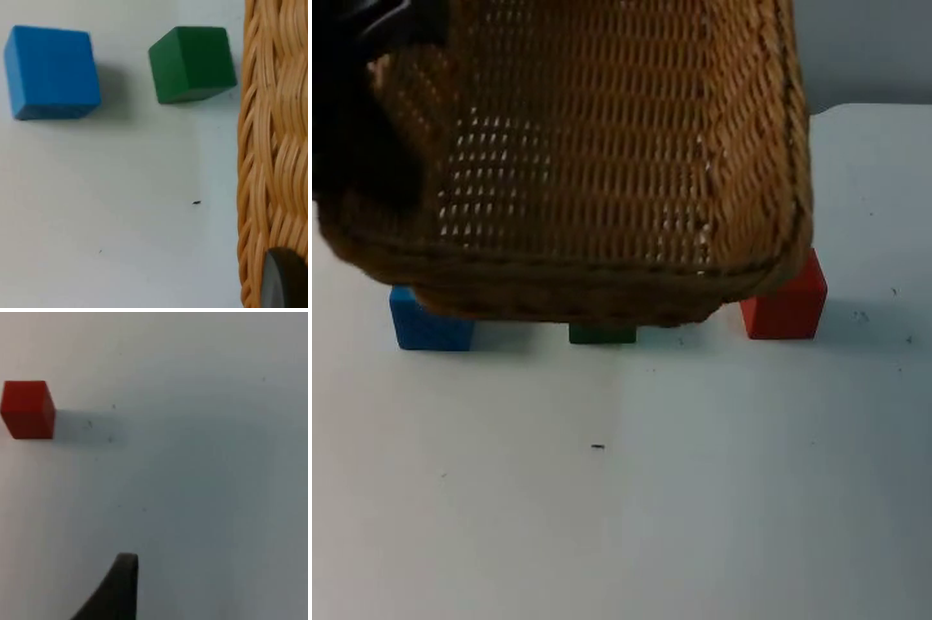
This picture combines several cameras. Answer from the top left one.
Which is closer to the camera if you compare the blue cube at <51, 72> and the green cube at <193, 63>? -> the blue cube
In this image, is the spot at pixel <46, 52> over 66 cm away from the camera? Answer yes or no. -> No.
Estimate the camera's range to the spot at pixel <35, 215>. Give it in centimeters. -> It's 29.3 cm away.
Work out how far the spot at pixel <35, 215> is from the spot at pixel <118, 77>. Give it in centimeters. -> Straight line: 13.4 cm.
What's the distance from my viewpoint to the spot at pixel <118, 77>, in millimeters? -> The depth is 342 mm.
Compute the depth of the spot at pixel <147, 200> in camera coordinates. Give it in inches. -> The camera is 13.2 in from the spot at pixel <147, 200>.
